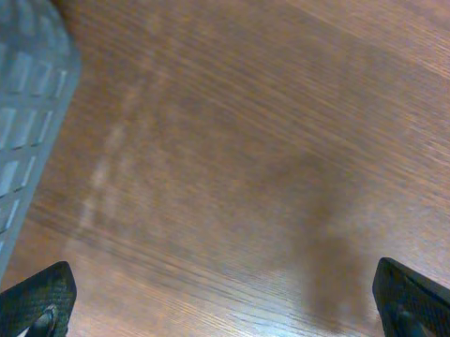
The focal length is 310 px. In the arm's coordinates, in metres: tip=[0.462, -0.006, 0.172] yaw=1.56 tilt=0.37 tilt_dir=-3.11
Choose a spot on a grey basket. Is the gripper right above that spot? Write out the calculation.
Grey basket: pixel (4, 59)
Going straight down, the gripper lands at: (229, 189)
Error right in the image ~ -0.113 m
Error up in the image ~ 0.083 m
Image right, in the arm's axes = (cos(yaw), sin(yaw)) = (cos(1.56), sin(1.56)) = (0.011, 1.000)
Image up, in the arm's axes = (-sin(yaw), cos(yaw)) = (-1.000, 0.011)
Move = error right * image right + error up * image up = -0.113 * (0.011, 1.000) + 0.083 * (-1.000, 0.011) = (-0.084, -0.112) m
New position = tip + move = (0.462, -0.006) + (-0.084, -0.112) = (0.378, -0.118) m
Length of the move = sqrt((-0.084)**2 + (-0.112)**2) = 0.140 m
Lined up (within 0.02 m)? 0.140 >= 0.02, so no
